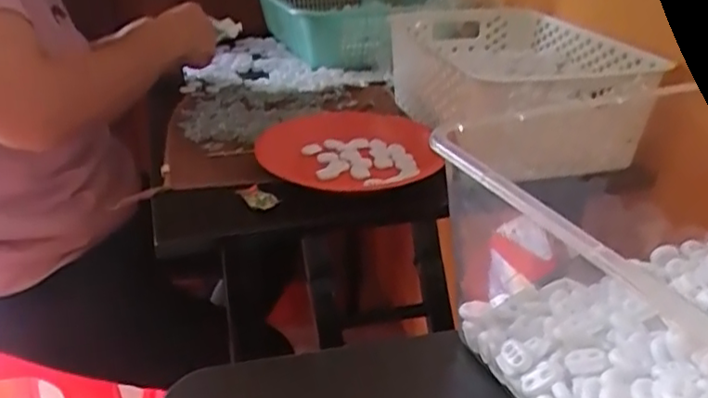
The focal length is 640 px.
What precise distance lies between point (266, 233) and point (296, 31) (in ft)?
1.932

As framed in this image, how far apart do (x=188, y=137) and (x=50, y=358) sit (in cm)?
36.5

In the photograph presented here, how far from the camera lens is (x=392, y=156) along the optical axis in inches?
27.47

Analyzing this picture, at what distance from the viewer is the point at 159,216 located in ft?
2.032

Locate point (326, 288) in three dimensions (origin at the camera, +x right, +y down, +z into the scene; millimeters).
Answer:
(-34, 109, 773)

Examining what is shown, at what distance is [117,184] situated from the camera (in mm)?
972

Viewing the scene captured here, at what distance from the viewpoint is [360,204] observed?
56.8 cm

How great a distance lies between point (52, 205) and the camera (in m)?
0.795

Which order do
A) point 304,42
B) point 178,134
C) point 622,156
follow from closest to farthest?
point 622,156 → point 178,134 → point 304,42

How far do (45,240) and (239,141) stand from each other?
10.90 inches

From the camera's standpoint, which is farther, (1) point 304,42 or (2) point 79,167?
(1) point 304,42

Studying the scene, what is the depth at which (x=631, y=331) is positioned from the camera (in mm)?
381

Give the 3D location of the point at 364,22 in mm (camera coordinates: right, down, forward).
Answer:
(16, -275, 1003)

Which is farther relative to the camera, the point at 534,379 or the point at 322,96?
the point at 322,96

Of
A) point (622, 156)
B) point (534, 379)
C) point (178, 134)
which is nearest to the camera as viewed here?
point (534, 379)

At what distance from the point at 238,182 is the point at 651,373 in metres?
0.424

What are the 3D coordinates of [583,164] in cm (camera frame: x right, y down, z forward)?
(23.7, -3.5, 67.0)

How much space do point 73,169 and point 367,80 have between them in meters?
0.465

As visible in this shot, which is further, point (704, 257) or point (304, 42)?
point (304, 42)

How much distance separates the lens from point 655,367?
34.5cm

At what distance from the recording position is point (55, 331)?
2.703 ft

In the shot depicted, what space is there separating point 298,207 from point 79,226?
365 mm

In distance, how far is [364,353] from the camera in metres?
0.408
